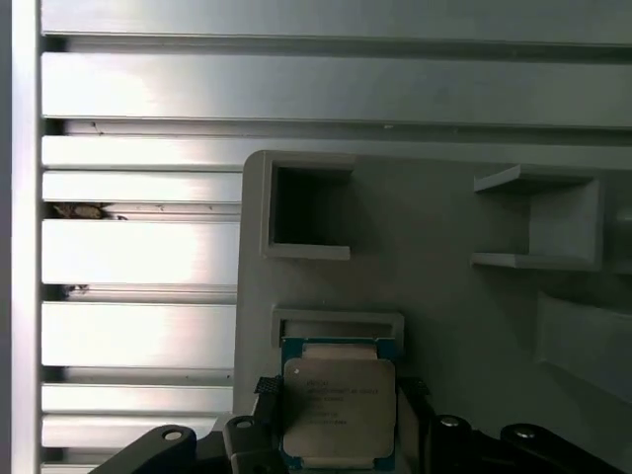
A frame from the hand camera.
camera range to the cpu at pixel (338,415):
142 mm.
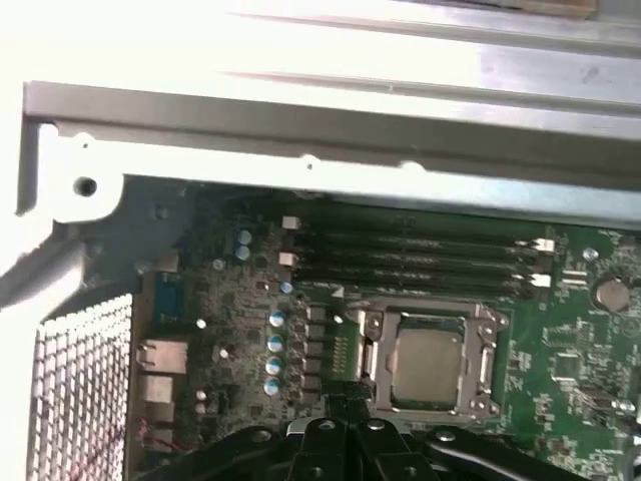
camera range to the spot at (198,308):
242 mm.
